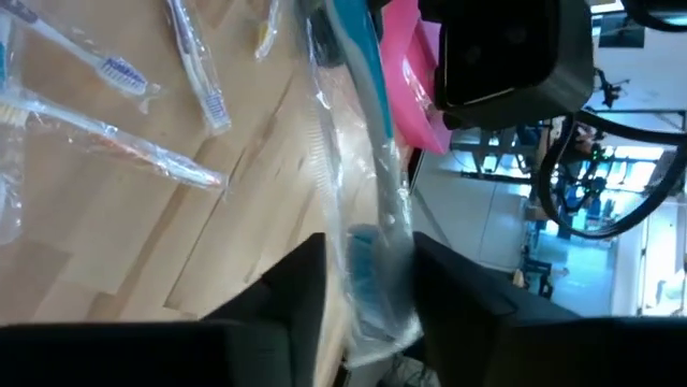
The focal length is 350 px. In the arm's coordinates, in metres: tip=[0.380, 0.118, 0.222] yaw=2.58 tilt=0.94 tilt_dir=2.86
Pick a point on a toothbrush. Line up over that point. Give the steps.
Toothbrush: at (118, 73)
Where the gripper would land: (95, 188)
Error right in the image ~ 0.009 m
Error up in the image ~ 0.078 m
Image right, in the arm's axes = (cos(yaw), sin(yaw)) = (cos(2.58), sin(2.58)) = (-0.846, 0.533)
Image up, in the arm's axes = (-sin(yaw), cos(yaw)) = (-0.533, -0.846)
Move = error right * image right + error up * image up = 0.009 * (-0.846, 0.533) + 0.078 * (-0.533, -0.846) = (-0.049, -0.061) m
Goal = tip + move = (0.380, 0.118) + (-0.049, -0.061) = (0.331, 0.057) m
Distance to move = sqrt((-0.049)**2 + (-0.061)**2) = 0.078 m
Lined up before the move (within 0.02 m)? 0.078 >= 0.02, so no
